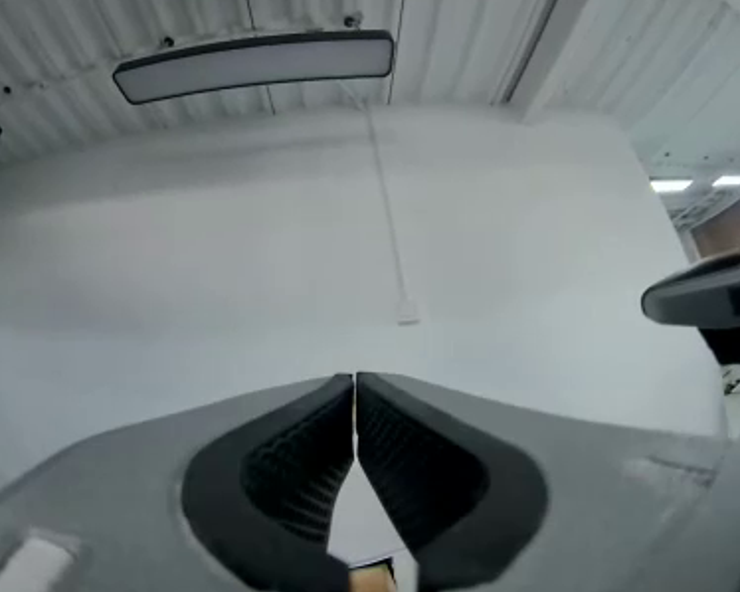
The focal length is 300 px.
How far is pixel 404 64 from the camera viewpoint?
139.1 centimetres

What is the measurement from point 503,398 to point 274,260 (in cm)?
119.5

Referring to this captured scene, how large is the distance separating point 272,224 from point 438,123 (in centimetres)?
121.5

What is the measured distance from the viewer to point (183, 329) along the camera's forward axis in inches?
49.40

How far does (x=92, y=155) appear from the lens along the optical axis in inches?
58.29

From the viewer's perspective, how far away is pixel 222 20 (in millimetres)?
960

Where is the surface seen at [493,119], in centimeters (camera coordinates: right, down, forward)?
(86.2, -116.0, 171.1)

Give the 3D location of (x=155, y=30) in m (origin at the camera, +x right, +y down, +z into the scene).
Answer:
(-1.092, -1.258, 0.904)

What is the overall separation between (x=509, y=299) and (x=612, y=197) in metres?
1.167

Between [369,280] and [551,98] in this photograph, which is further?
[551,98]

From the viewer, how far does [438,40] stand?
1.251 meters

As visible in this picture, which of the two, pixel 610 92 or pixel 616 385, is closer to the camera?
pixel 616 385

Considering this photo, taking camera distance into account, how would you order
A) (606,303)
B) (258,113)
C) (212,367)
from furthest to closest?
(258,113) → (606,303) → (212,367)

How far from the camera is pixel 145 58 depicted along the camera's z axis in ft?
2.693

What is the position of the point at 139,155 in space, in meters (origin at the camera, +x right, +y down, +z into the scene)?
(-1.518, -0.846, 1.499)

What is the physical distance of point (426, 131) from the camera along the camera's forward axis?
1635 mm

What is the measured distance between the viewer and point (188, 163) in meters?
1.495

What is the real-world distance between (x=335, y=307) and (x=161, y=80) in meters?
1.280

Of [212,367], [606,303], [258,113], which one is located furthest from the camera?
[258,113]

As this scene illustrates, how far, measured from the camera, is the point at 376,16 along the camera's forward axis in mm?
1079

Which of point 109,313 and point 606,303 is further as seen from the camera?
point 606,303

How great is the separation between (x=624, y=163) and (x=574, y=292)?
1311mm

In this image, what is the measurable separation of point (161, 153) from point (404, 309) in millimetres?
1759
